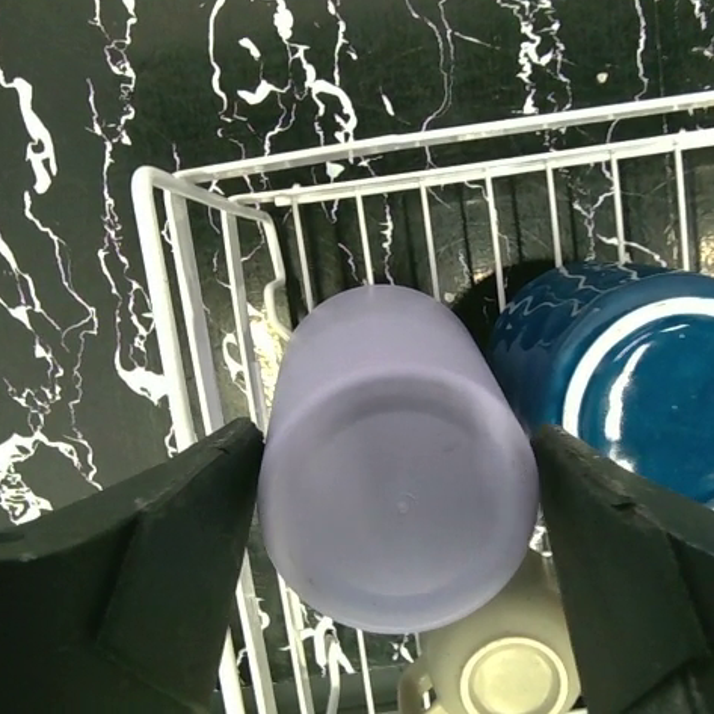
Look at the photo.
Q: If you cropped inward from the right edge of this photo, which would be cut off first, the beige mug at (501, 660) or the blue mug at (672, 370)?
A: the blue mug
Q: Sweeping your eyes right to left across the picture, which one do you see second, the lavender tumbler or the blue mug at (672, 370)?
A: the lavender tumbler
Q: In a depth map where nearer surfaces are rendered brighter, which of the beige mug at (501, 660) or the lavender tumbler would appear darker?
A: the beige mug
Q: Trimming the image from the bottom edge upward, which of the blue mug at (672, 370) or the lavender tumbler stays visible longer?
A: the blue mug
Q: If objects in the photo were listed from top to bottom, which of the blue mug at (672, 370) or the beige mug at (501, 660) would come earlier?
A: the blue mug
